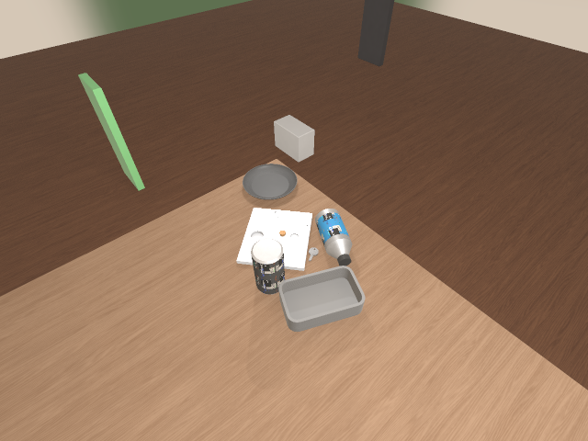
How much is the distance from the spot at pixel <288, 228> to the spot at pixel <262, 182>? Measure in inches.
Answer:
8.3 inches.
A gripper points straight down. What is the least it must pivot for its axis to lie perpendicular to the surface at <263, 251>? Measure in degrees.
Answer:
0°.
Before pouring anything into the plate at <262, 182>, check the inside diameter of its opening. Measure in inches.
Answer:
6.1 inches.
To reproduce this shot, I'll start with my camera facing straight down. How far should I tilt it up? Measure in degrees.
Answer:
43°.
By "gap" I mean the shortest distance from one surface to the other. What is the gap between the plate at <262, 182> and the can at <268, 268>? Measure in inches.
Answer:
8.9 inches.
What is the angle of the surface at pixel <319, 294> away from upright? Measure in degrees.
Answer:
90°.
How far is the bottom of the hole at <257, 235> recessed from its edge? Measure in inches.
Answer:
0.4 inches.
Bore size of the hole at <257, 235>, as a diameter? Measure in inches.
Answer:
1.3 inches.
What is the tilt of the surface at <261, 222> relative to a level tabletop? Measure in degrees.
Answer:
0°.
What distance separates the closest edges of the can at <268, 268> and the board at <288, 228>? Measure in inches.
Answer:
0.4 inches.
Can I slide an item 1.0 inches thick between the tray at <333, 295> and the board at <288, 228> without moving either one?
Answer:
Yes.
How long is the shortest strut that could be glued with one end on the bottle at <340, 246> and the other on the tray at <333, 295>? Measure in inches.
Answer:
0.5 inches.
